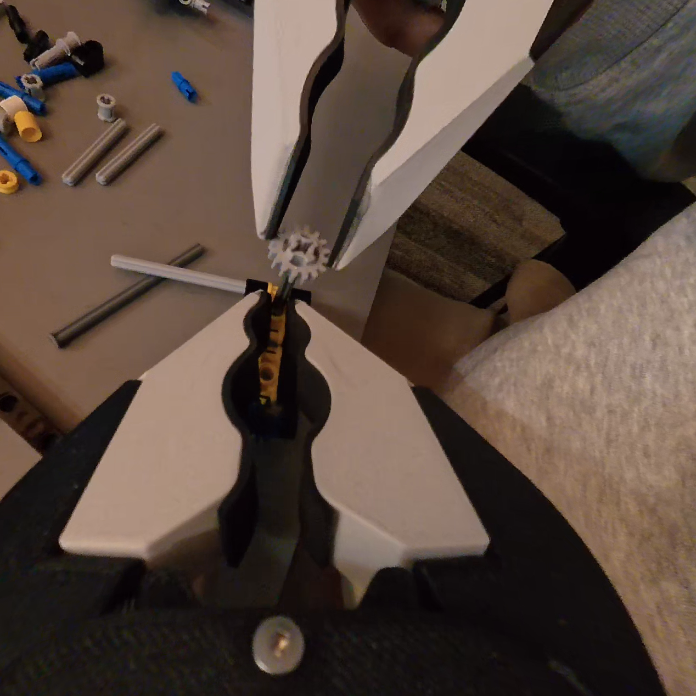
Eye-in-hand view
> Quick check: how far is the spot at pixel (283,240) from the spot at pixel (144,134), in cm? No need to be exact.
About 10 centimetres
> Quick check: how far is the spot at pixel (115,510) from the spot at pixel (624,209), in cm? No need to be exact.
About 33 centimetres
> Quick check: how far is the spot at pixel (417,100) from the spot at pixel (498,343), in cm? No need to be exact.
About 12 centimetres
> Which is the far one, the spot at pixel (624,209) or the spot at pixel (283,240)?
The spot at pixel (624,209)
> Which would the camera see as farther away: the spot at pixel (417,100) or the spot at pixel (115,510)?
The spot at pixel (417,100)
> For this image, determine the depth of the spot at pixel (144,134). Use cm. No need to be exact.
About 17 centimetres
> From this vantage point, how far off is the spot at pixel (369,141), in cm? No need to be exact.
About 24 centimetres
